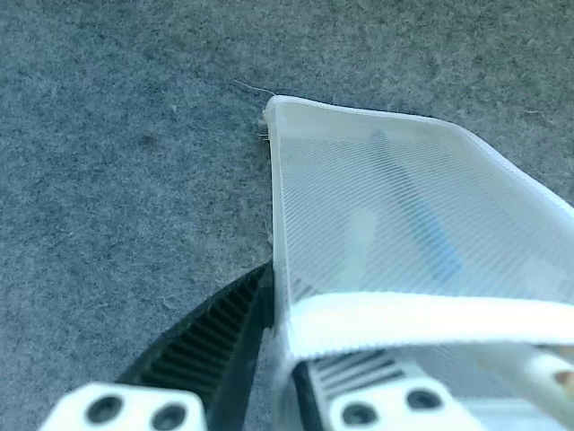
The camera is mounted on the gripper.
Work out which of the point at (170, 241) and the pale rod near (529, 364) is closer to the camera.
The pale rod near (529, 364).
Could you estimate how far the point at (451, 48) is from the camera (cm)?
28.9cm.
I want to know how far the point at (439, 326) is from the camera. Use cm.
10.1cm.
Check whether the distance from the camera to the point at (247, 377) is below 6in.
Yes.
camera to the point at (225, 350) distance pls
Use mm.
94mm.
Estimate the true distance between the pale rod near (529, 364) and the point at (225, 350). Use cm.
7.2cm.
